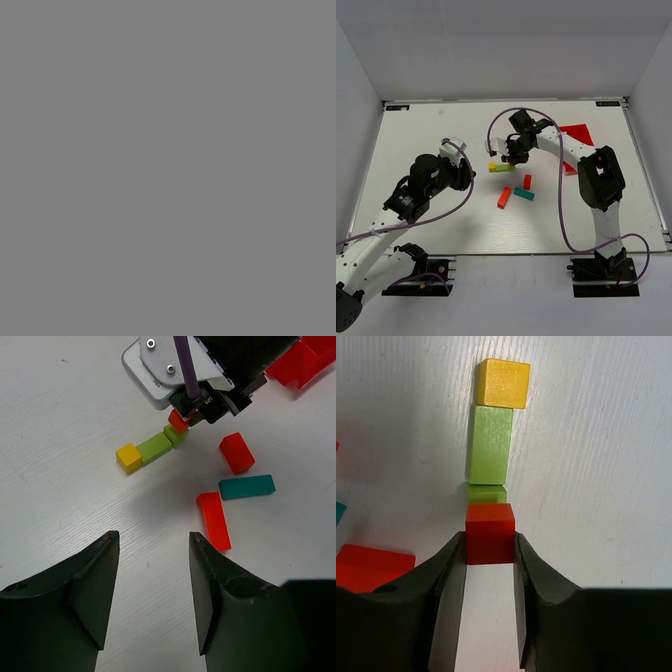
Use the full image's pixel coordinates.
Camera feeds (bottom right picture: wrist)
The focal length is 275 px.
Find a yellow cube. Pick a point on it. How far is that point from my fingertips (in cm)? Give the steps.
Where the fingertips would meet: pixel (491, 538), depth ≈ 14.9 cm
Yellow cube: pixel (503, 383), depth ≈ 15.2 cm
Ahead = object depth − fingertip depth = 15.2 − 14.9 = 0.3 cm
Right of the fingertips ≈ 0.6 cm
Down from the fingertips ≈ -8.6 cm
Straight-line distance = √(ahead² + right² + down²) = √(0.3² + 0.6² + (-8.6)²) = 8.6 cm
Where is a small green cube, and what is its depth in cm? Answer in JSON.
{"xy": [486, 493], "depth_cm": 17.5}
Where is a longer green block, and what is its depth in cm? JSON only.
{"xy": [490, 443], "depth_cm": 17.5}
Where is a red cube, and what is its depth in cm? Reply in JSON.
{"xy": [488, 533], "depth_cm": 14.5}
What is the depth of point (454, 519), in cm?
20.2
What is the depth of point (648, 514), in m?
0.238
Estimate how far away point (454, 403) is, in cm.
17.2
